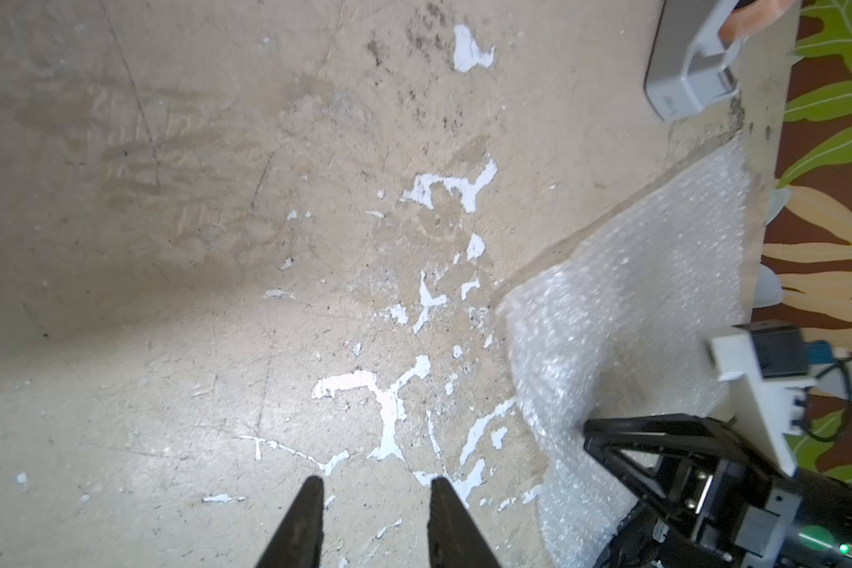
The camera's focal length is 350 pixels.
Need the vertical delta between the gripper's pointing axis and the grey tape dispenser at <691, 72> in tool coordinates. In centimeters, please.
up: 11.1 centimeters
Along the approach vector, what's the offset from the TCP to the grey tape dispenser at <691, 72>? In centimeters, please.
around 23.6 centimeters
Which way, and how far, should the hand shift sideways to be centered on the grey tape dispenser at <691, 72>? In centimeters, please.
right: 23.0 centimeters
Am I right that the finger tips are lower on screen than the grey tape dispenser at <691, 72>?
yes
